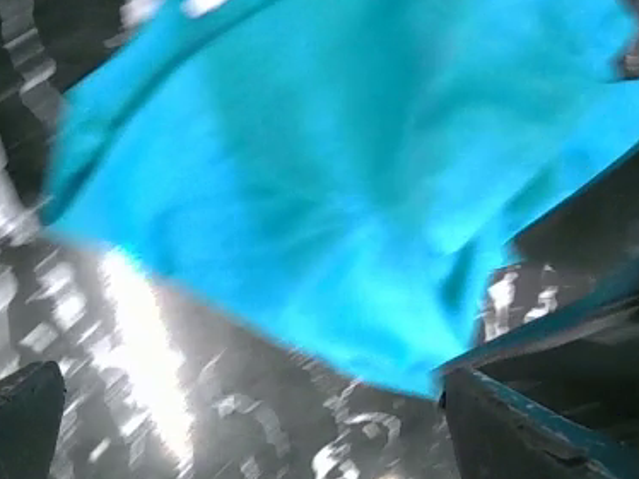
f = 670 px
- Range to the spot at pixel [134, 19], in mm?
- 304 mm
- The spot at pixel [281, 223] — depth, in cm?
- 32.4 cm
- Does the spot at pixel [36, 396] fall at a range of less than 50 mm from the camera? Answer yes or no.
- no
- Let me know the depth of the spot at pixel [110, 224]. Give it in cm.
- 30.7 cm
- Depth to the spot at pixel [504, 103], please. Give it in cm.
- 38.8 cm
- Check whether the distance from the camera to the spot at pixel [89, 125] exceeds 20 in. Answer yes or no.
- no
